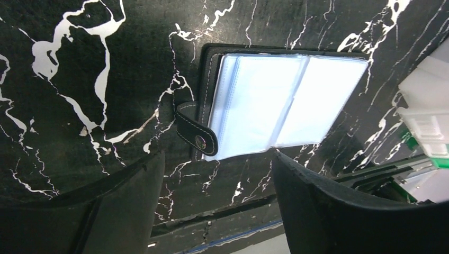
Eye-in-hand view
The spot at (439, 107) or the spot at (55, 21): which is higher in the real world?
The spot at (439, 107)
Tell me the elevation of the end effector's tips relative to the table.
4.3 centimeters
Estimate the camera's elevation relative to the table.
13.7 centimeters
